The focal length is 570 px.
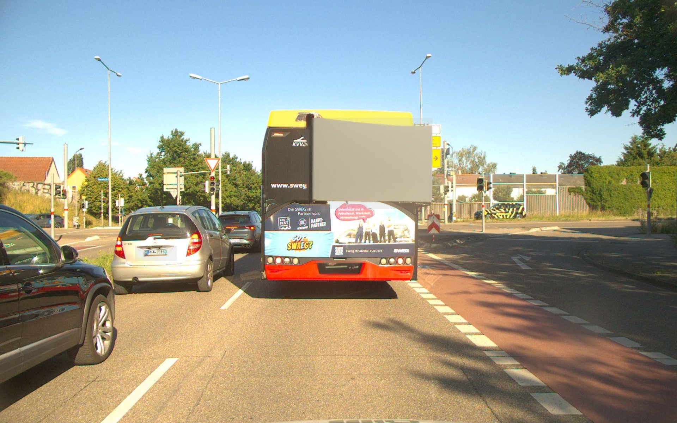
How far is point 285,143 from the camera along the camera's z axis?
9.04m

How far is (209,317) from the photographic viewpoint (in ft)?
26.4

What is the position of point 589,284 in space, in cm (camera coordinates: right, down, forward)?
(516, 153, 1198)

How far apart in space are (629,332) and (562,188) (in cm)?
6286

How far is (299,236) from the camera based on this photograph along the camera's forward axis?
29.5 ft

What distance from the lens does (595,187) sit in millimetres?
65696

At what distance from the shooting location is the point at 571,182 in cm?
6622

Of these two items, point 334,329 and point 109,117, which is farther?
point 109,117

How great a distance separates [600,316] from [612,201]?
204 ft

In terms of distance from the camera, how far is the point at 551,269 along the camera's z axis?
14743 mm

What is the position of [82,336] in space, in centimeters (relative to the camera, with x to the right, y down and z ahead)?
(-243, 114, 530)

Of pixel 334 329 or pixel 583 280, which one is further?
pixel 583 280

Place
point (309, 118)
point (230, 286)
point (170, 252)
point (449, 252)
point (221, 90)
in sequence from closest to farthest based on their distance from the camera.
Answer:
point (309, 118), point (170, 252), point (230, 286), point (449, 252), point (221, 90)

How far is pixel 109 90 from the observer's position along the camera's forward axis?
145ft

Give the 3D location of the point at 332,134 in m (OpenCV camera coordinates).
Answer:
(-0.18, -1.11, 8.99)

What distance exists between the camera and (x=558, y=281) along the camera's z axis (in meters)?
12.4

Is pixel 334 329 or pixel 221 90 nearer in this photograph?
pixel 334 329

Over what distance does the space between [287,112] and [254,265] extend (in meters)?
7.25

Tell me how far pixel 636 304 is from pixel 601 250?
10.4 m

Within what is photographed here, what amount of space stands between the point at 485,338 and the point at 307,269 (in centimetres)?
323

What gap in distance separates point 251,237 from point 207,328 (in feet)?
39.5

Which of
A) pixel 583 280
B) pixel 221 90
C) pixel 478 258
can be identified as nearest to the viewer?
pixel 583 280

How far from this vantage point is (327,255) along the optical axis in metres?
9.05
